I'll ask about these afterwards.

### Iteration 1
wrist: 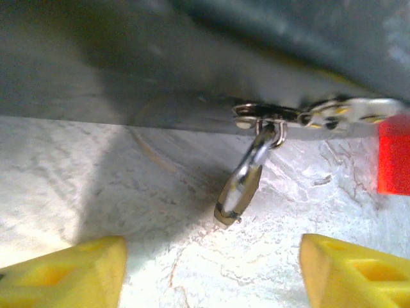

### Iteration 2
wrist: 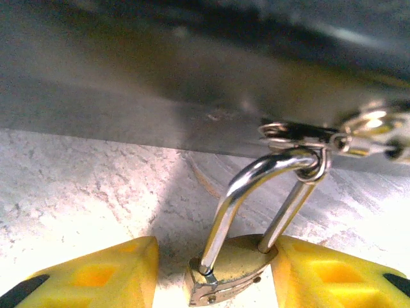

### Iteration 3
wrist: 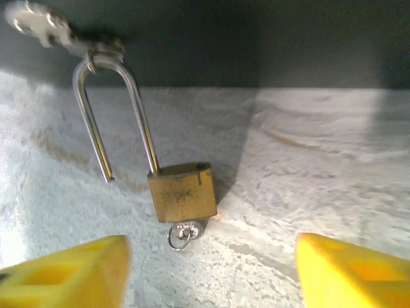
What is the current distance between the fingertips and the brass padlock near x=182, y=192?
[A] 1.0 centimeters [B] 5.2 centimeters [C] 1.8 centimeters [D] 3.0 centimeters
[D]
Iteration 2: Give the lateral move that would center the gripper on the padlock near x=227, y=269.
right by 0.5 centimeters
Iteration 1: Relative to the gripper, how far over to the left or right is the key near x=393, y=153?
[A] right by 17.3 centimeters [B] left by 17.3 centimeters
[A]
